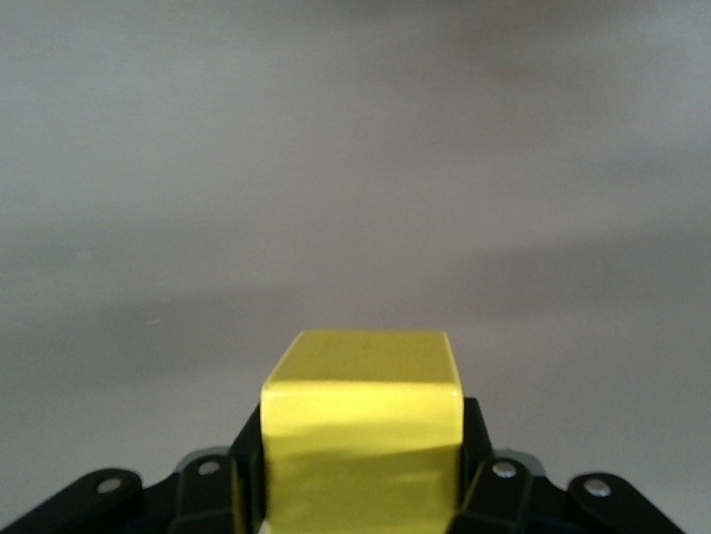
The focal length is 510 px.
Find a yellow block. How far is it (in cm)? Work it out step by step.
Location: (360, 405)
Edge pixels: (263, 441), (460, 441)
Size in pixels = 460 - 263 = 197 px
Actual size ~ 4.8 cm
Distance from the camera = focal length * actual size / size in pixels = 510 * 4.8 / 197 = 12.4 cm
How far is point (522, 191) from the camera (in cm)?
36.5
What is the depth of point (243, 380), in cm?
39.0
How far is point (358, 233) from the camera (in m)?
0.37
